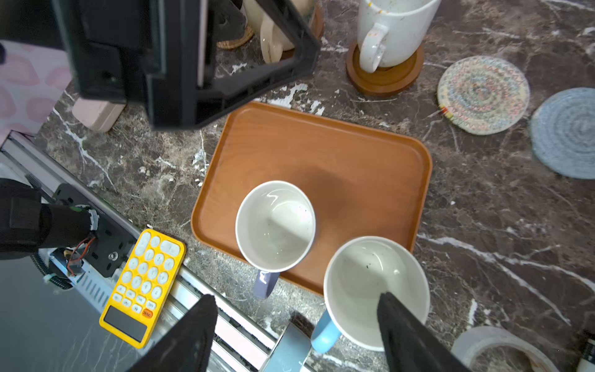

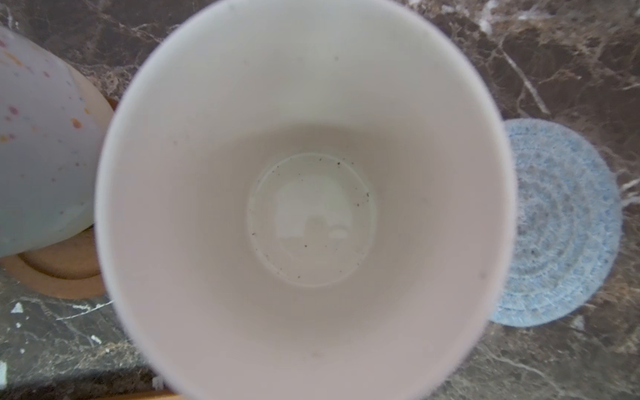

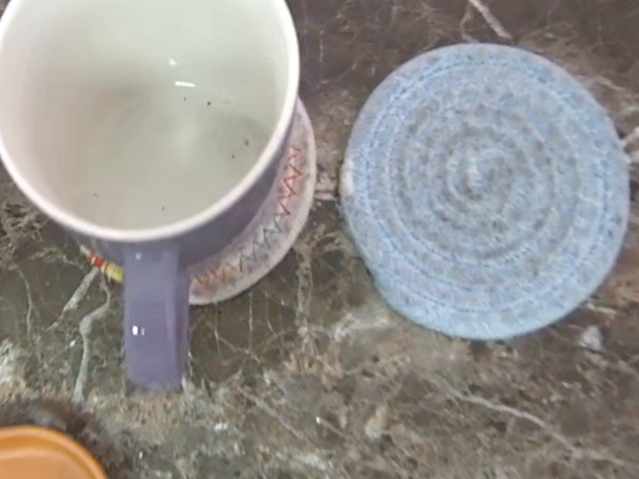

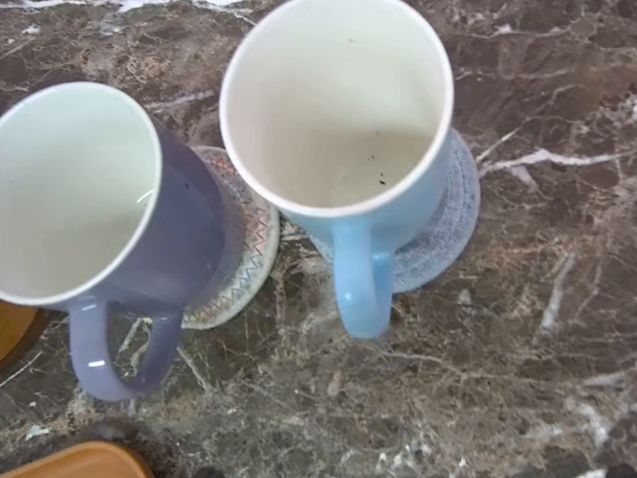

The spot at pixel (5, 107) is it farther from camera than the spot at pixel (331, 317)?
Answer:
Yes
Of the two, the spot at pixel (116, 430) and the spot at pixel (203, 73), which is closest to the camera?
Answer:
The spot at pixel (116, 430)
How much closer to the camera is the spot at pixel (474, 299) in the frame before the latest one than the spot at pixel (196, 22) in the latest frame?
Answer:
0.073 m
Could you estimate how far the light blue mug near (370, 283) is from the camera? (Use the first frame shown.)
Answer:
Approx. 0.260 m
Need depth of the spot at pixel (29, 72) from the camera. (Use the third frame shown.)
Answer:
Approx. 0.184 m
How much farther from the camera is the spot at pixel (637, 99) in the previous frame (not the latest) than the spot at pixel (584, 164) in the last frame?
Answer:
0.061 m
